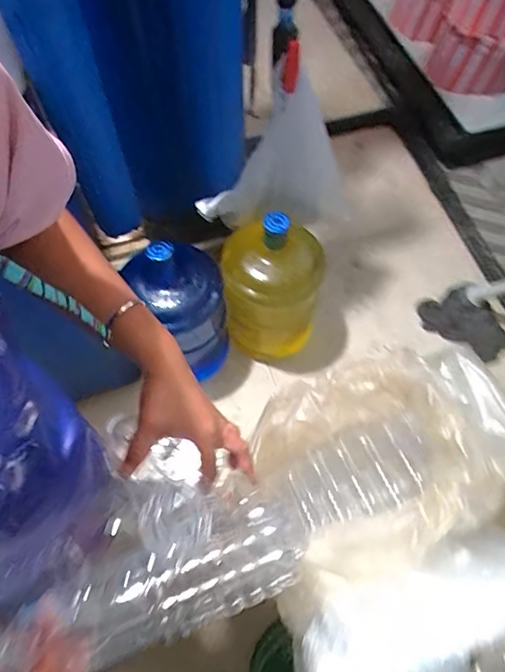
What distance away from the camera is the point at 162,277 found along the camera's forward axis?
1038 millimetres

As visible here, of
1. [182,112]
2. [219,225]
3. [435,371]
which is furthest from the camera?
[219,225]

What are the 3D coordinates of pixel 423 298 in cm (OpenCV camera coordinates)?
(54.2, -11.8, 144.5)

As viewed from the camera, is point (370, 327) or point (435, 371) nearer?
point (435, 371)

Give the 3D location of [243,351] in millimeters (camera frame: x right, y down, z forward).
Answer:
(-26, 45, 1320)

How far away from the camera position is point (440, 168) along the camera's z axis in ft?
5.96

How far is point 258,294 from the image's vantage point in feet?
3.49

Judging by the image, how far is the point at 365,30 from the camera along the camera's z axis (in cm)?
201.3

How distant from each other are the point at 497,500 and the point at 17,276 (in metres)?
0.72

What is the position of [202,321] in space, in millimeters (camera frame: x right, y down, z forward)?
(-130, -39, 1194)

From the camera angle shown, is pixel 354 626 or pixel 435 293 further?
pixel 435 293

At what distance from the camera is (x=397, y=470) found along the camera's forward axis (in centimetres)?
102.7

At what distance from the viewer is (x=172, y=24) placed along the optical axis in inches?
32.76

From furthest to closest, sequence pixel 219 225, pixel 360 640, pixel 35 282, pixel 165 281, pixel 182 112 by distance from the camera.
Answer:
pixel 219 225, pixel 165 281, pixel 182 112, pixel 360 640, pixel 35 282

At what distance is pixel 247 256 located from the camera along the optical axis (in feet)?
3.56

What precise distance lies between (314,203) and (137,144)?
41.9 cm

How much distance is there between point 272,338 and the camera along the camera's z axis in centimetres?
119.5

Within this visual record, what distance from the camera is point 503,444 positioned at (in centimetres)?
73.9

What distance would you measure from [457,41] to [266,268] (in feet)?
3.49

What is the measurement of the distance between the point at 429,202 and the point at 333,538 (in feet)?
4.59

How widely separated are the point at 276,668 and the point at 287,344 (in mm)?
683

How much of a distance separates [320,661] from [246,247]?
0.81 metres

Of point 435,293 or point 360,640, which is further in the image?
point 435,293
